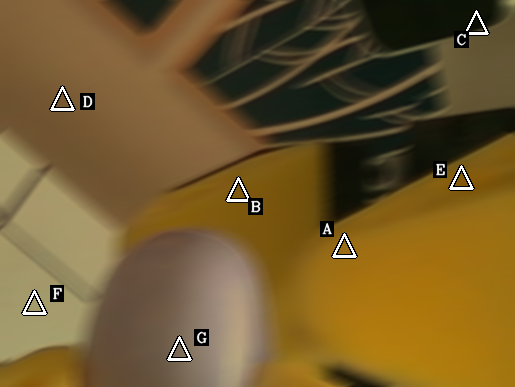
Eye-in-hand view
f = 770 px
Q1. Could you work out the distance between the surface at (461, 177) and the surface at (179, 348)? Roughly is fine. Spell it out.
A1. Five centimetres

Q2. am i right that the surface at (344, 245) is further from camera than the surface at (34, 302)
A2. No

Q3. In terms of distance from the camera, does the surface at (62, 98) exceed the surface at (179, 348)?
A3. Yes

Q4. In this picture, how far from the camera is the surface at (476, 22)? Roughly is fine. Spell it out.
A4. Eighteen centimetres

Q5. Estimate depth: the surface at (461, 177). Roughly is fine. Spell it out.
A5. Twelve centimetres

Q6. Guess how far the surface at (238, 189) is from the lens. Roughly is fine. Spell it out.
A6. Seventeen centimetres

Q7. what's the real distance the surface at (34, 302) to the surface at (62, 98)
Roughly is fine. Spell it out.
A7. Twenty-two centimetres

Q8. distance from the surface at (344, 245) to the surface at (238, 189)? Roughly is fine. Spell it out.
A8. Seven centimetres

